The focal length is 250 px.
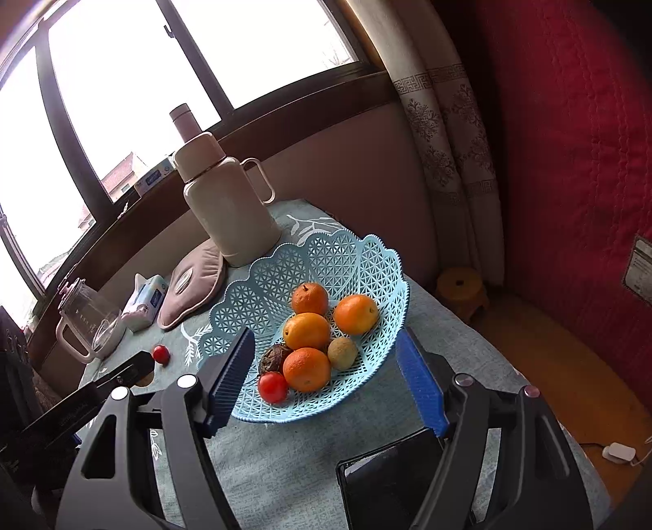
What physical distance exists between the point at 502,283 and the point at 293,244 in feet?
3.249

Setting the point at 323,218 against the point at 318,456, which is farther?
the point at 323,218

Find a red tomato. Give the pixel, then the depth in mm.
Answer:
(273, 387), 185 mm

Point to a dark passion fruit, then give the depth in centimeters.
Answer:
(274, 357), 21.4 centimeters

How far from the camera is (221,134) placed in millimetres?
634

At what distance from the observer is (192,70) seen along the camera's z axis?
52.5 cm

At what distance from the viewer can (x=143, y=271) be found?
0.604 meters

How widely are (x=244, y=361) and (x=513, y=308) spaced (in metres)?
1.117

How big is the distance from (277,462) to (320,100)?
2.565 feet

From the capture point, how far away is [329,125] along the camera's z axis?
650 millimetres

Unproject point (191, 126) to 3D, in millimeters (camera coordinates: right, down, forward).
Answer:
(-361, -385, 538)

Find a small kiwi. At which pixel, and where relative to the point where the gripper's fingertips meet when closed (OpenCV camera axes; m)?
[342, 353], offset (0.015, 0.034, 0.069)

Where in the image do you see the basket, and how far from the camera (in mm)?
(359, 257), 265 mm

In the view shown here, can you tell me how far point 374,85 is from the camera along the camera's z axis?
63.3 centimetres

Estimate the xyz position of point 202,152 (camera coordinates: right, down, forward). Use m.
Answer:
(-0.201, -0.191, 0.350)

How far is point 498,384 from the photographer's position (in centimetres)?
13.5

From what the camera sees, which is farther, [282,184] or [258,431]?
[282,184]

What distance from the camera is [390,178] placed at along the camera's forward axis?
79.8cm

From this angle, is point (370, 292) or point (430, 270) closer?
point (370, 292)

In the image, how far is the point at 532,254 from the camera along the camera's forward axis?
2.276 feet

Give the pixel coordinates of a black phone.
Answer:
(391, 481)

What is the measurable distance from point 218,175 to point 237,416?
357 mm
